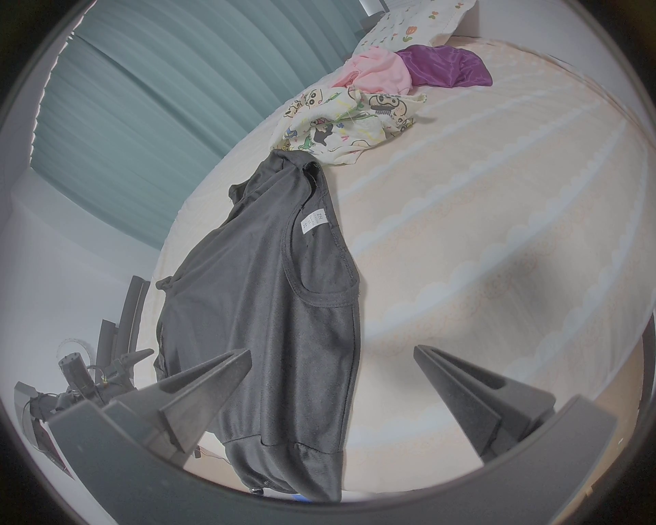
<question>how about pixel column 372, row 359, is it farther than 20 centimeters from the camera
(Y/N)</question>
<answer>N</answer>
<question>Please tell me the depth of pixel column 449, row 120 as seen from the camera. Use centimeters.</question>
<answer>17.1 centimeters</answer>
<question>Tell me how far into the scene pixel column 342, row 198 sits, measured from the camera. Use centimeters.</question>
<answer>20.9 centimeters</answer>
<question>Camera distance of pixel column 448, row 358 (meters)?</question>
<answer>0.068 meters</answer>
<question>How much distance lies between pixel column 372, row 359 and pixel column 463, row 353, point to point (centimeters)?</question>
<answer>6.5 centimeters</answer>
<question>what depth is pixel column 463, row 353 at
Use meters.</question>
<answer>0.092 meters</answer>
